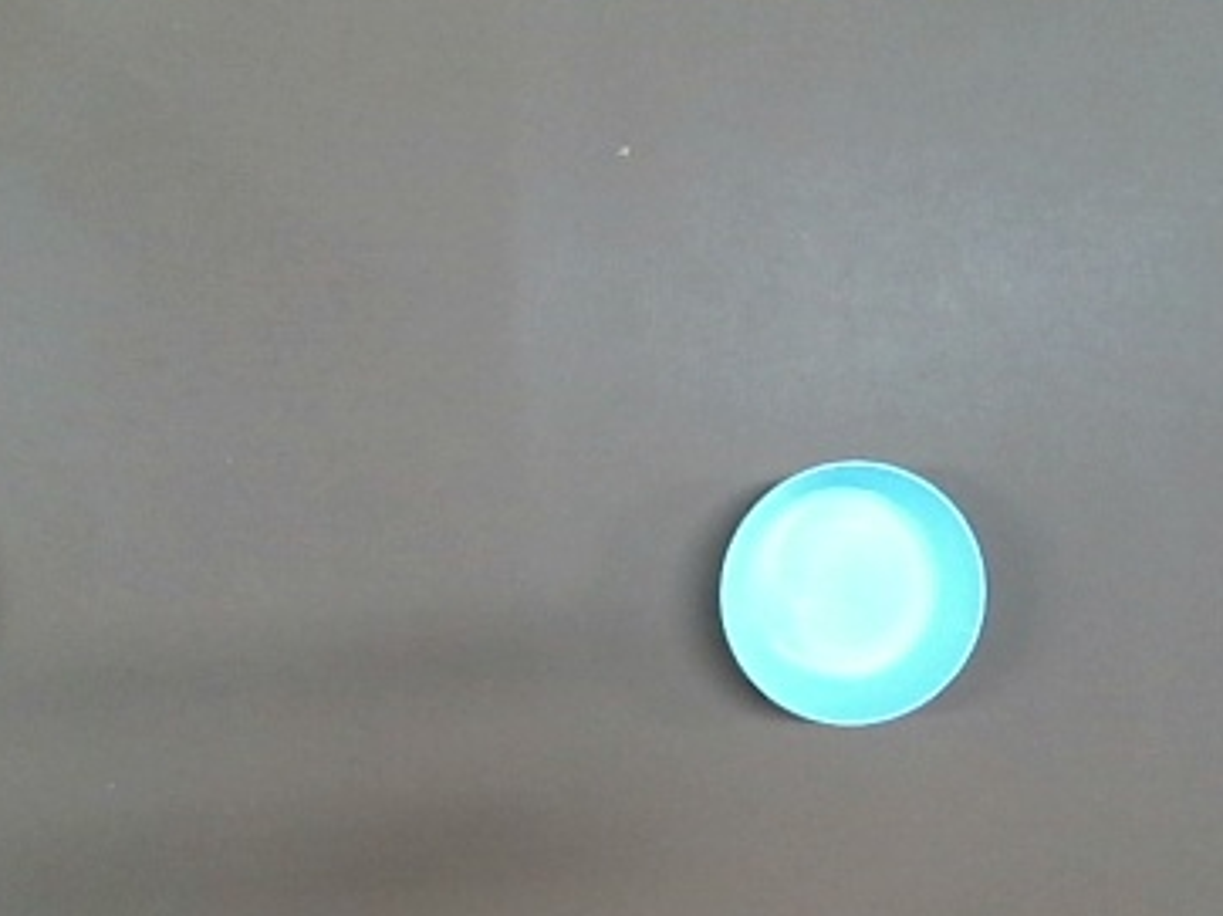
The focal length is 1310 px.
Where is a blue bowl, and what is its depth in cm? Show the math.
Position in the image: (853, 569)
Endpoints: (853, 461), (853, 725)
Size in the image = 725 - 461 = 264 px
Actual size: about 12.5 cm
Depth = focal length * actual size / size in the image = 1310 * 12.5 / 264 = 62.0 cm
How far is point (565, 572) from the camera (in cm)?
63.9
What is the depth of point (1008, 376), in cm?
62.1
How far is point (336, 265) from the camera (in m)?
0.62
